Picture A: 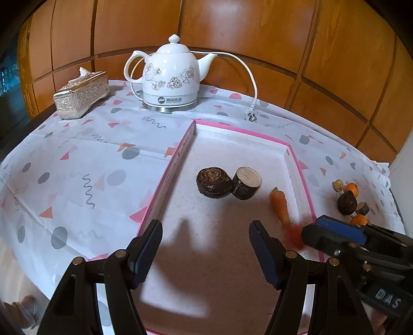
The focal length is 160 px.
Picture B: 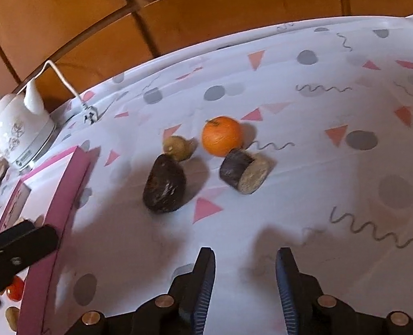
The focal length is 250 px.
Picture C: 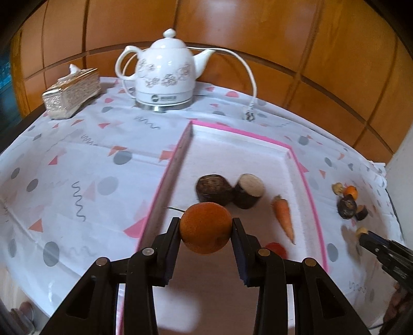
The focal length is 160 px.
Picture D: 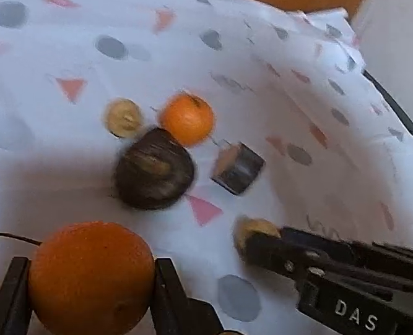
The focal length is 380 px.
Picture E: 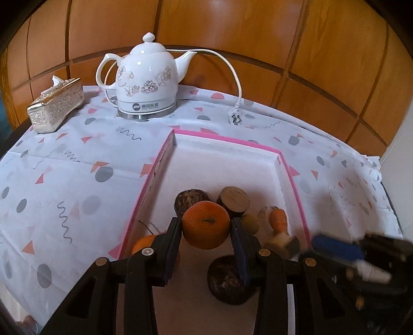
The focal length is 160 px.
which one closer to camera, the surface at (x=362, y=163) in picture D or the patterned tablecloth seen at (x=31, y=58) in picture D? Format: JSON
{"value": "patterned tablecloth seen at (x=31, y=58) in picture D"}
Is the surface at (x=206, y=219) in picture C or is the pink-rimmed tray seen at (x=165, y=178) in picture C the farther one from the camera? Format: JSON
{"value": "pink-rimmed tray seen at (x=165, y=178) in picture C"}
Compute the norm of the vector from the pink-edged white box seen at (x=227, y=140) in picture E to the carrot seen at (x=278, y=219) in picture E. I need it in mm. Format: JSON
{"value_mm": 146}
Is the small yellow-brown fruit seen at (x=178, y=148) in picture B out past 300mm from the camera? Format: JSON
{"value": false}
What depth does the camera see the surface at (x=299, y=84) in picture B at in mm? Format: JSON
{"value_mm": 283}
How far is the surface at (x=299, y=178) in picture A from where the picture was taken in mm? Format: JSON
{"value_mm": 214}
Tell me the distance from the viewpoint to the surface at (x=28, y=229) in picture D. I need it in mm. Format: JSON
{"value_mm": 174}
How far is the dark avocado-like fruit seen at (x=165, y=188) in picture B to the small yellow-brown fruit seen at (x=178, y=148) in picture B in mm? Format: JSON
{"value_mm": 60}
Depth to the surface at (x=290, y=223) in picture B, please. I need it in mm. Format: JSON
{"value_mm": 163}
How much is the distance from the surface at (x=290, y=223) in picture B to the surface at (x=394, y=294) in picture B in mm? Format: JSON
{"value_mm": 89}
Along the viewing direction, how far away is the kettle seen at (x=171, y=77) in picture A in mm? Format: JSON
{"value_mm": 291}
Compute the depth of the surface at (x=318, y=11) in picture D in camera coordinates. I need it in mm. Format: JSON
{"value_mm": 724}
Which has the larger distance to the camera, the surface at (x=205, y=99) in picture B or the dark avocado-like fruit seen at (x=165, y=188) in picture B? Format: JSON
{"value": "surface at (x=205, y=99) in picture B"}
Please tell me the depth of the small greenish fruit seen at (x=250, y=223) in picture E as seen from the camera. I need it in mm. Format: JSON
{"value_mm": 158}
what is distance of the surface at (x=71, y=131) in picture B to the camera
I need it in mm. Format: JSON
{"value_mm": 464}
